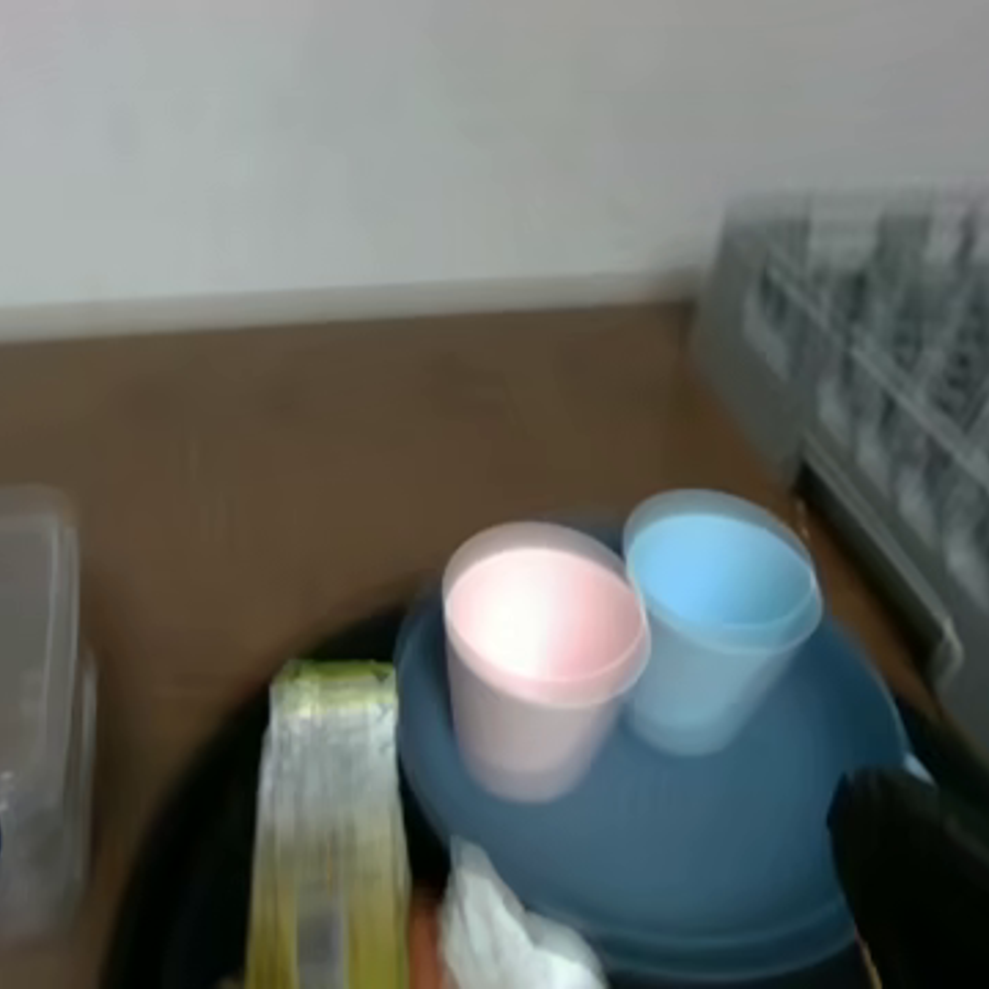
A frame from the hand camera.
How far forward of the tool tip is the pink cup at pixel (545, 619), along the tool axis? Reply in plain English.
24.2 cm.

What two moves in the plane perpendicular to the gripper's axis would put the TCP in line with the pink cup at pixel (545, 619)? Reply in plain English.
It's 5.2 cm to the right and 13.8 cm down.

